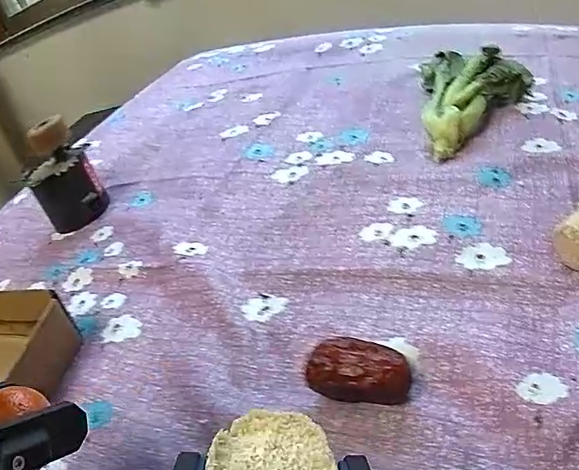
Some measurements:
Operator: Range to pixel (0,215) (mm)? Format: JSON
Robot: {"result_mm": 497}
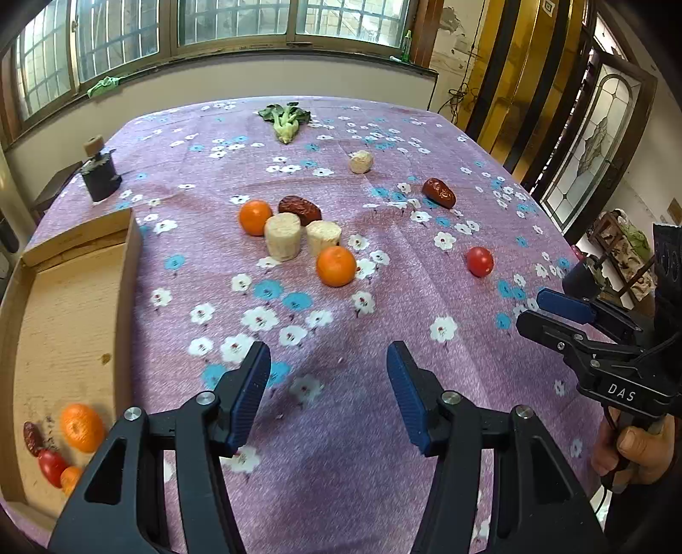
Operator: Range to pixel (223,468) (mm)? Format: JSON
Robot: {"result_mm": 125}
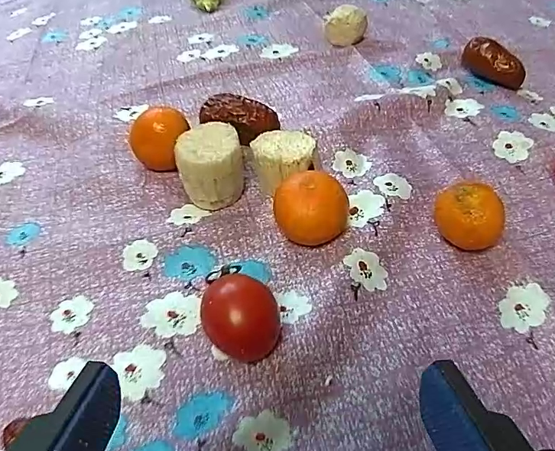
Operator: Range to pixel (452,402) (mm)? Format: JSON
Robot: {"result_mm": 94}
